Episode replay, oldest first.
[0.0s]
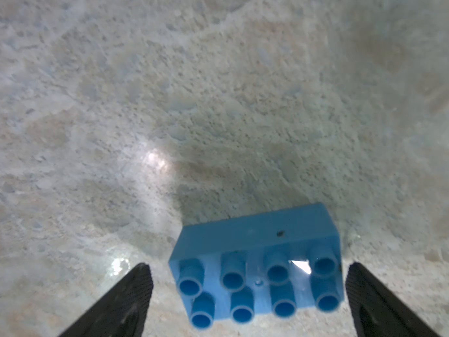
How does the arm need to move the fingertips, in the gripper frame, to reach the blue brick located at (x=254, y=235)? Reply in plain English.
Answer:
0.00 m to the right, 0.02 m up and 0.00 m forward from the fingertips.
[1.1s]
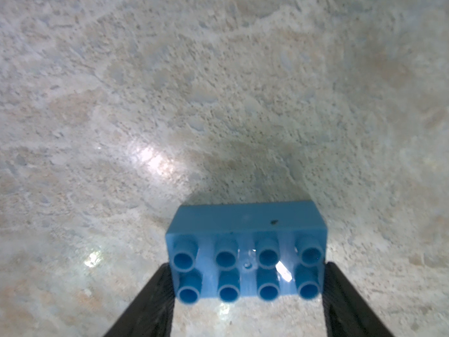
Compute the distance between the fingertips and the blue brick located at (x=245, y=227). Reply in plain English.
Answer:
About 0.02 m straight-line.
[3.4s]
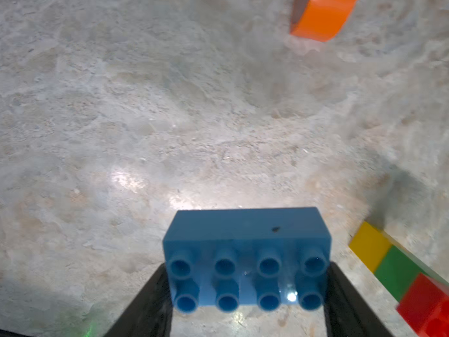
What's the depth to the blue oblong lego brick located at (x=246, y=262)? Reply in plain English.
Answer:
0.08 m from the camera.
